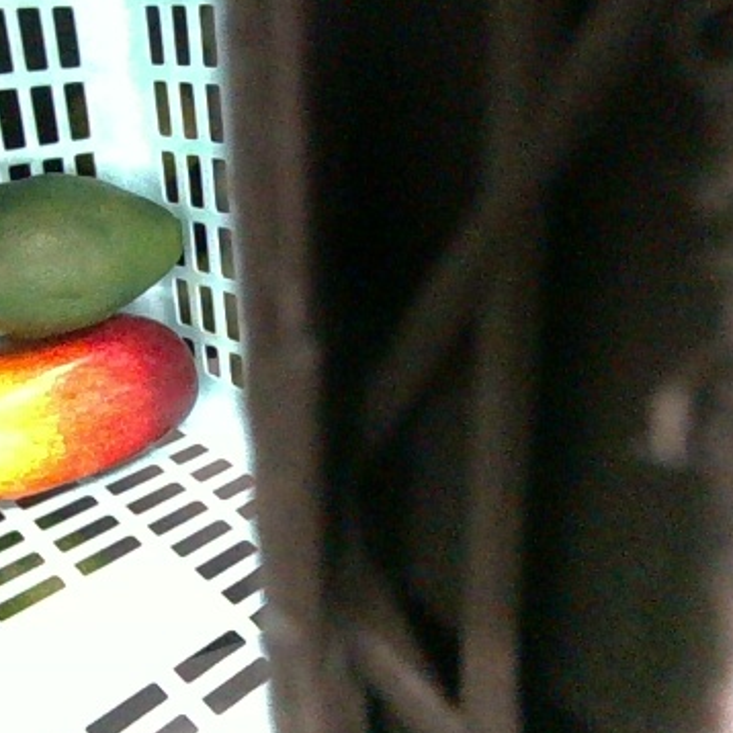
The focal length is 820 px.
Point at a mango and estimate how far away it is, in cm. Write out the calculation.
Position in the image: (41, 408)
Endpoints: (24, 345), (61, 485)
Span in pixels = sqrt((61 - 24)**2 + (485 - 345)**2) = 145 px
Physical span ~ 5.2 cm
Distance = focal length * physical span / span in pixels = 820 * 5.2 / 145 = 29.4 cm
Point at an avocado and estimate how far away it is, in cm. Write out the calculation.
Position in the image: (54, 254)
Endpoints: (38, 174), (71, 331)
Span in pixels = sqrt((71 - 38)**2 + (331 - 174)**2) = 160 px
Physical span ~ 5.7 cm
Distance = focal length * physical span / span in pixels = 820 * 5.7 / 160 = 29.2 cm
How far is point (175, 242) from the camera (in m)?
0.32
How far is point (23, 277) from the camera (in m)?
0.27
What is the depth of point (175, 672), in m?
0.23
